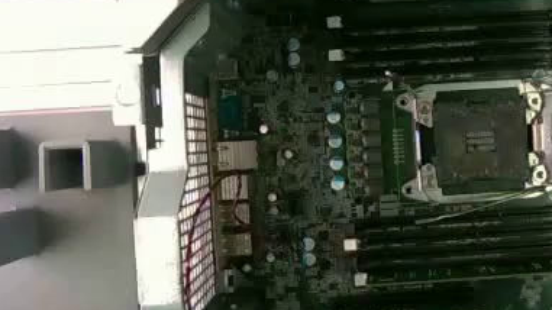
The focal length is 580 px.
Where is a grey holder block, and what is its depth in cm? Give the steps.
Position in the image: (86, 165)
Edge pixels: (39, 166), (126, 166)
Size in the image = 126 - 39 = 87 px
Real size ≈ 5.3 cm
Depth = focal length * real size / size in the image = 580 * 5.3 / 87 = 35.3 cm
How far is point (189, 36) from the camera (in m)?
0.227
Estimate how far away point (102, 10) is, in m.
0.381
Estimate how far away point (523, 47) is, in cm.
36.4
